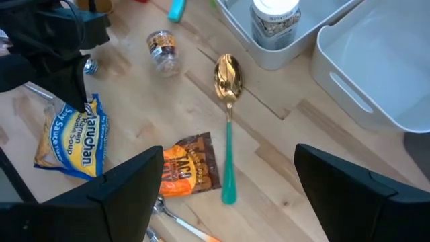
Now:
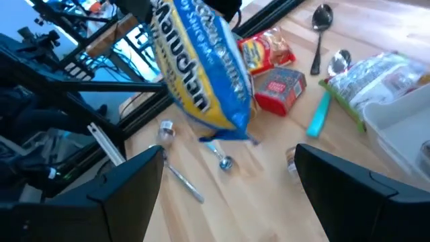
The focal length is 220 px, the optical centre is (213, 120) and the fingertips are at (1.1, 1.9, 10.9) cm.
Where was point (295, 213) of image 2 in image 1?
[163, 99]
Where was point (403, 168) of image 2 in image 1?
[244, 38]
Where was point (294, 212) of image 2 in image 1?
[163, 98]
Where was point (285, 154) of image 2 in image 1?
[147, 42]
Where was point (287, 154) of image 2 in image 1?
[149, 40]
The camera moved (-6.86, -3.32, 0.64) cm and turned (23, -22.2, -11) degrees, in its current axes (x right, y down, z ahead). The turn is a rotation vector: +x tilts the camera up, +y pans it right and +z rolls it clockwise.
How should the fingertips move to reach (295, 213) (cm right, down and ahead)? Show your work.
In image 1: (163, 99)
Lens distortion: small
Without the rotation = (163, 99) rotated by (-23, 22.2, 11) degrees = (246, 189)
Shift in x = 246 - 295 = -49 px
Pixels from centre = 246 - 213 = 33 px
Depth = (focal length · move right - pixels from centre · move ahead) / shift = (220 · (-6.86) - 33 · 0.64) / (-49) = (-1509.2 - 21.12) / (-49) = -1530.32 / (-49) = 31.2 cm
Right of the camera ≈ 11.7 cm
Down from the camera ≈ 13.4 cm
Offset = (right, down, depth) - fingertips = (11.7, 13.4, 31.2) - (1.1, 1.9, 10.9) = (10.6, 11.5, 20.3) cm
Is that point where the fingertips would close? no
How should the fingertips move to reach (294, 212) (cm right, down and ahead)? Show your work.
In image 1: (163, 98)
Lens distortion: small
Without the rotation = (163, 98) rotated by (-23, 22.2, 11) degrees = (246, 188)
Shift in x = 246 - 294 = -48 px
Pixels from centre = 246 - 213 = 33 px
Depth = (focal length · move right - pixels from centre · move ahead) / shift = (220 · (-6.86) - 33 · 0.64) / (-48) = (-1509.2 - 21.12) / (-48) = -1530.32 / (-48) = 31.9 cm
Right of the camera ≈ 11.9 cm
Down from the camera ≈ 13.5 cm
Offset = (right, down, depth) - fingertips = (11.9, 13.5, 31.9) - (1.1, 1.9, 10.9) = (10.8, 11.6, 21.0) cm
Is that point where the fingertips would close? no
